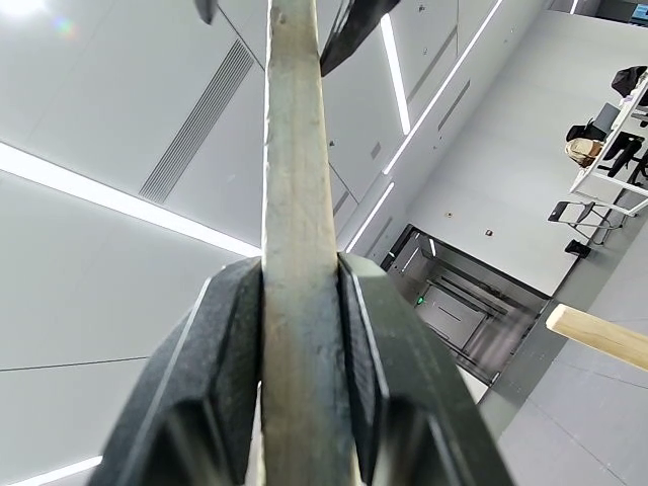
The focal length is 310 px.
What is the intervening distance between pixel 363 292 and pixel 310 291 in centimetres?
1.7

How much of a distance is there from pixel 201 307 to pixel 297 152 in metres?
0.058

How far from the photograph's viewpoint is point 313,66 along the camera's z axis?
11.3 centimetres

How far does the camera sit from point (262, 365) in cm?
7.2

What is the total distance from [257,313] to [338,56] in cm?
13.5

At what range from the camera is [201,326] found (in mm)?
61

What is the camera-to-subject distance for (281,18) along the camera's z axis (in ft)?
0.398

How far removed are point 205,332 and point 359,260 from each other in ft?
0.141

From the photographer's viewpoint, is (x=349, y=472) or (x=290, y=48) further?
(x=290, y=48)

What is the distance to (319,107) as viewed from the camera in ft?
0.348

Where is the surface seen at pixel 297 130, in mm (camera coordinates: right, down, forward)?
(-7, -41, 102)

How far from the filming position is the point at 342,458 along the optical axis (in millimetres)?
65

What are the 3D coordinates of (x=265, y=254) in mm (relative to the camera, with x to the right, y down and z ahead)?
(-15, 1, 85)

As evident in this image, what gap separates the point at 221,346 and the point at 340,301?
0.109ft

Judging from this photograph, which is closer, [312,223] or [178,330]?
[178,330]

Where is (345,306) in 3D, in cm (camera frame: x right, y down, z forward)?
(0.7, 1.3, 7.6)

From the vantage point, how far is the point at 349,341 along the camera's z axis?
7.0 centimetres

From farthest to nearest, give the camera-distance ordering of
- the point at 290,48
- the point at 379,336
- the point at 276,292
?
the point at 290,48
the point at 276,292
the point at 379,336

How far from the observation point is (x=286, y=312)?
0.077 meters

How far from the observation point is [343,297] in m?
0.079

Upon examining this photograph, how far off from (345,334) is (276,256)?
0.092 ft

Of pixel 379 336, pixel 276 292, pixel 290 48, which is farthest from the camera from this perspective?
pixel 290 48

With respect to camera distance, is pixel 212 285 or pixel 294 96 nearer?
pixel 212 285
